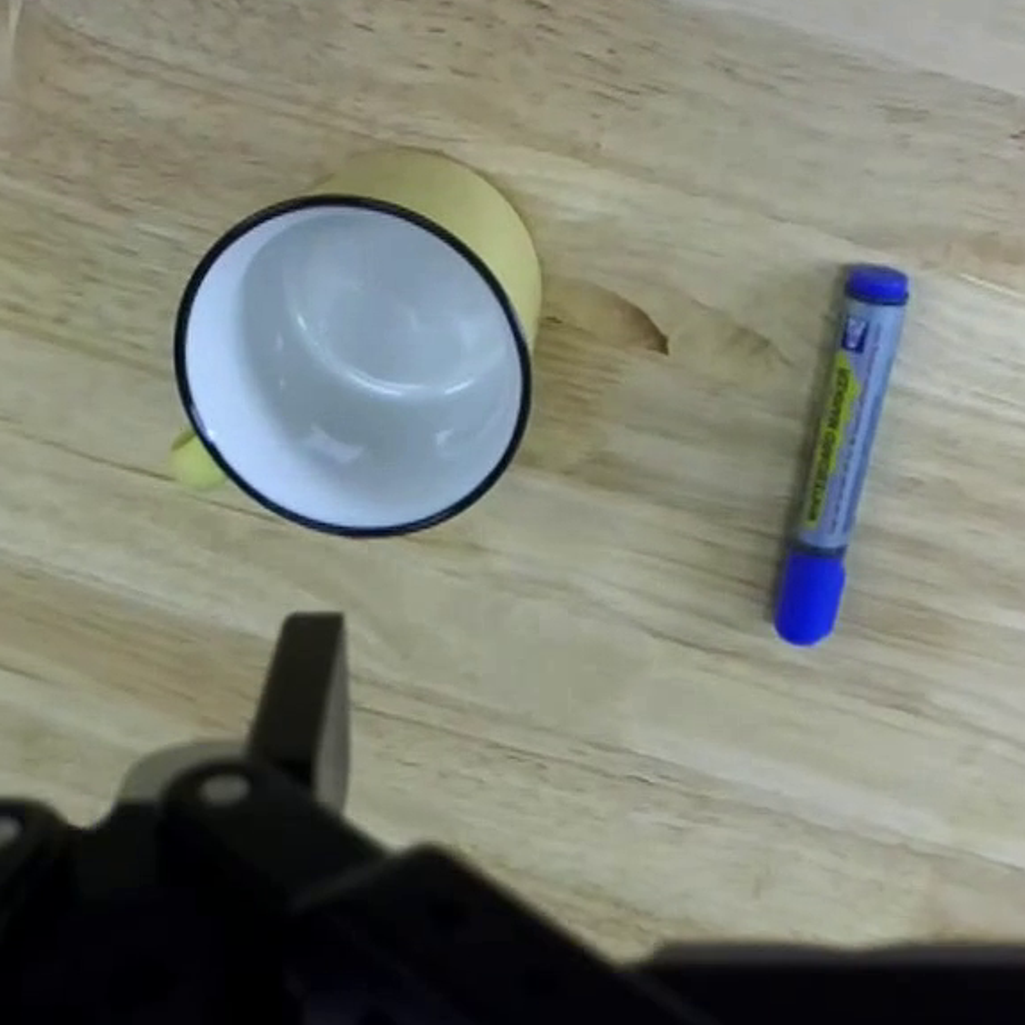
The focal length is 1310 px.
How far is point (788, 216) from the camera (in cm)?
39.5
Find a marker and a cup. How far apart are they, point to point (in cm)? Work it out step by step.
Marker: at (870, 281), depth ~ 38.7 cm
Cup: at (361, 299), depth ~ 42.2 cm
Gap in the image plane ~ 15.3 cm
Depth gap = 42.2 - 38.7 = 3.5 cm
Distance = sqrt(gap in the image plane**2 + depth gap**2) = sqrt(15.3**2 + 3.5**2) = 15.7 cm
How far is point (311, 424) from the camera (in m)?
0.400
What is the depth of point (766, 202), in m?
0.394
